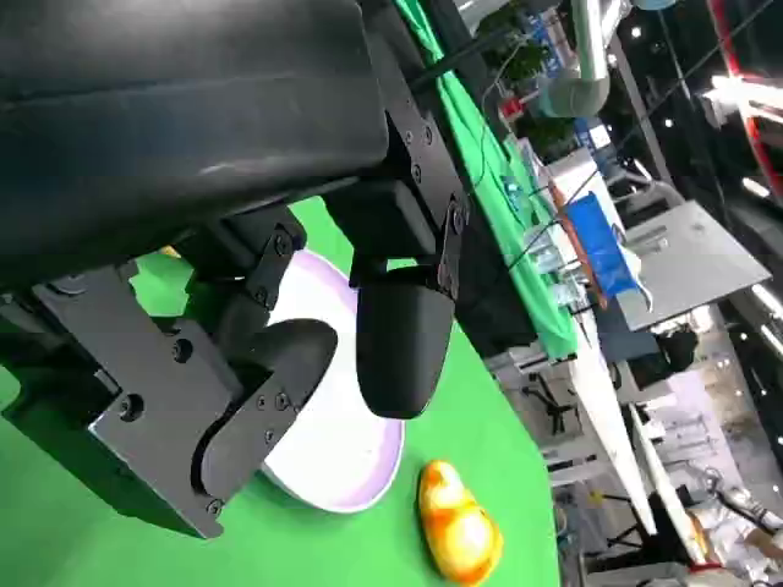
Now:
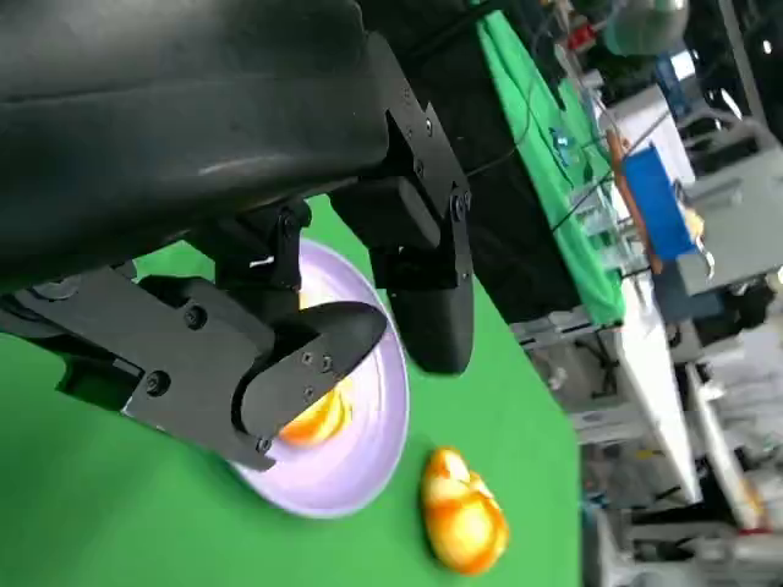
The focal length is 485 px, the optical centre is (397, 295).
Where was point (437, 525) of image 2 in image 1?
[436, 534]
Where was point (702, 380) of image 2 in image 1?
[644, 420]
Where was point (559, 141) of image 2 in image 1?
[509, 187]
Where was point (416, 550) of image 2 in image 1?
[417, 559]
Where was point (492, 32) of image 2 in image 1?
[448, 88]
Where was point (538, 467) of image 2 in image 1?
[516, 489]
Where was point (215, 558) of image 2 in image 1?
[236, 553]
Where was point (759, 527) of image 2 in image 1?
[708, 562]
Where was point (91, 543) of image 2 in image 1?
[118, 527]
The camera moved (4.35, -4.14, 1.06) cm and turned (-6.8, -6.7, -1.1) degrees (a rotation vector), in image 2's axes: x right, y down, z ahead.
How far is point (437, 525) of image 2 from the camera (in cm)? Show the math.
In image 1: (436, 534)
Lens distortion: small
Corrected for the turn = (436, 534) rotated by (6.8, 6.7, 1.1) degrees = (487, 470)
Parallax in y = 470 - 525 = -55 px
Pixels from centre = 470 - 295 = 175 px
Depth = (focal length * move down - pixels from centre * move ahead) / parallax = (485 * (-4.14) - 175 * 1.06) / (-55) = (-2007.9 - 185.5) / (-55) = -2193.4 / (-55) = 39.9 cm
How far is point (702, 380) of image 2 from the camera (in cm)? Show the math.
In image 1: (644, 420)
Lens distortion: small
Corrected for the turn = (644, 420) rotated by (6.8, 6.7, 1.1) degrees = (711, 372)
Parallax in x = 711 - 702 = 9 px, too small to triangulate
Depth by eye ≈ 269.8 cm
